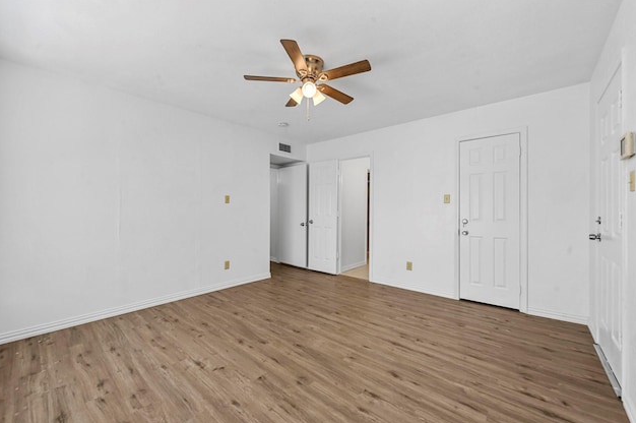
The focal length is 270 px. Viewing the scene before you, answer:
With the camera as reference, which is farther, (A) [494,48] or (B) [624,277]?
(A) [494,48]

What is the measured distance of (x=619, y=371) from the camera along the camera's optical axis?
6.04ft

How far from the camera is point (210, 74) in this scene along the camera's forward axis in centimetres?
267

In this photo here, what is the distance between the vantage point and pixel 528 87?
116 inches

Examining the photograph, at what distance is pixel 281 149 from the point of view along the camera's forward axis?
498 cm

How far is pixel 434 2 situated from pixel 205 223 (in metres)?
3.53

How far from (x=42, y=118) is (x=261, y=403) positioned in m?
3.28

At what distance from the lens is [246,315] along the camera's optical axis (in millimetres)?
3068

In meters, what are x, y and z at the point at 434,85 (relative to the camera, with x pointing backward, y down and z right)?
(-2.90, -1.34, 1.25)

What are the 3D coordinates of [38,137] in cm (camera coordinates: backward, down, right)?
(-258, -71, -270)

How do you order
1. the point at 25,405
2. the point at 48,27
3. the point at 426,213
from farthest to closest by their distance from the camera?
the point at 426,213 → the point at 48,27 → the point at 25,405

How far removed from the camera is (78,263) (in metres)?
2.79

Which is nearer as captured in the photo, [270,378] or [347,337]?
[270,378]

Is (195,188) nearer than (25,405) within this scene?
No

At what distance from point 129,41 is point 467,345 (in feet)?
12.6

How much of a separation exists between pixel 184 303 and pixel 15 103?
8.62 ft

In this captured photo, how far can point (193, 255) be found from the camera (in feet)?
12.3

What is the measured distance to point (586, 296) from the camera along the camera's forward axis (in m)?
2.84

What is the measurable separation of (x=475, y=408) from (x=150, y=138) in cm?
406

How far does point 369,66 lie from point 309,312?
2604 millimetres

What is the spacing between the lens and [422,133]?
3.97 m

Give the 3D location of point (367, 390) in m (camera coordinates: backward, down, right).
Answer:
(-1.80, 1.20, 0.33)

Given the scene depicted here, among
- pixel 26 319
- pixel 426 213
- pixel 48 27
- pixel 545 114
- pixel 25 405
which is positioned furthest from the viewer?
pixel 426 213
